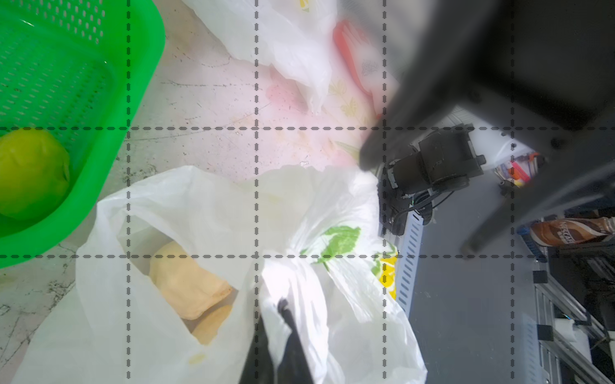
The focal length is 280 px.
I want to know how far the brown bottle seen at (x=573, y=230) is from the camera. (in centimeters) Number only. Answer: 76.0
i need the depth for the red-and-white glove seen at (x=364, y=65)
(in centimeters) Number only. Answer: 57.5
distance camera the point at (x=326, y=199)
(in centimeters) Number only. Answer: 13.8
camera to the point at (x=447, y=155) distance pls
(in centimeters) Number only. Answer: 43.3
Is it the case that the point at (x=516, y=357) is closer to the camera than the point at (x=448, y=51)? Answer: No.
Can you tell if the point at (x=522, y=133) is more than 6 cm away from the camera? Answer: Yes.
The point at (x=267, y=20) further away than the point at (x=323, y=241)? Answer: Yes.
